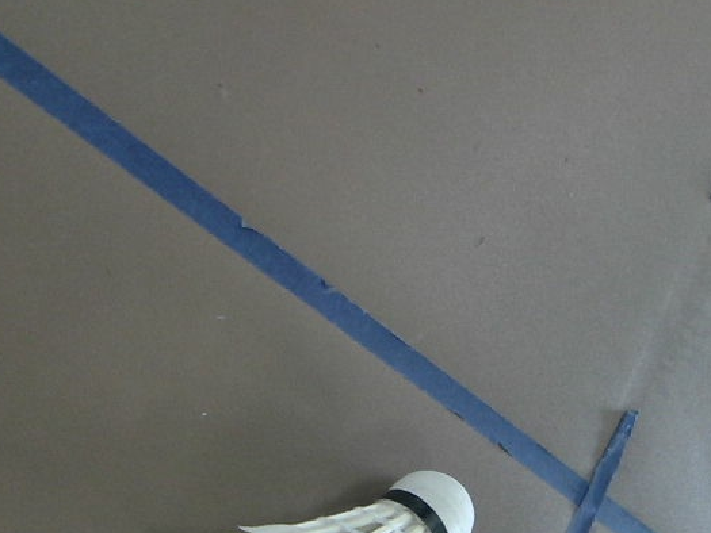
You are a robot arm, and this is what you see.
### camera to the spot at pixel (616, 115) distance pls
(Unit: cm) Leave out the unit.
27.0

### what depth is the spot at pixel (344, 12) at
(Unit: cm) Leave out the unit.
21.6

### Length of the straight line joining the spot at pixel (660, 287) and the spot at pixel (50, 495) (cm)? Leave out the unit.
24.0

